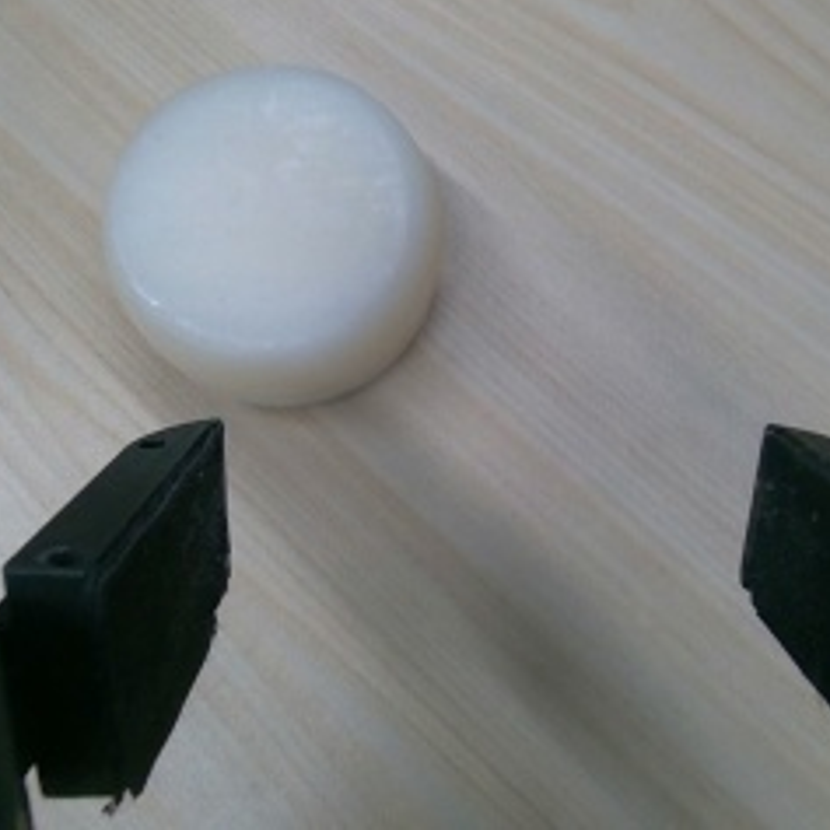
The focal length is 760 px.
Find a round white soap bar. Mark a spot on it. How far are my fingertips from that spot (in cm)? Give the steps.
Where the fingertips would meet: at (472, 453), depth ≈ 11.2 cm
Round white soap bar: at (274, 232), depth ≈ 13.9 cm
Ahead = object depth - fingertip depth = 13.9 - 11.2 = 2.7 cm
Right of the fingertips ≈ -3.4 cm
Down from the fingertips ≈ -3.9 cm
Straight-line distance = √(ahead² + right² + down²) = √(2.7² + (-3.4)² + (-3.9)²) = 5.8 cm
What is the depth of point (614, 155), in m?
0.181
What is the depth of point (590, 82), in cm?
18.6
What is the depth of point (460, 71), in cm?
18.7
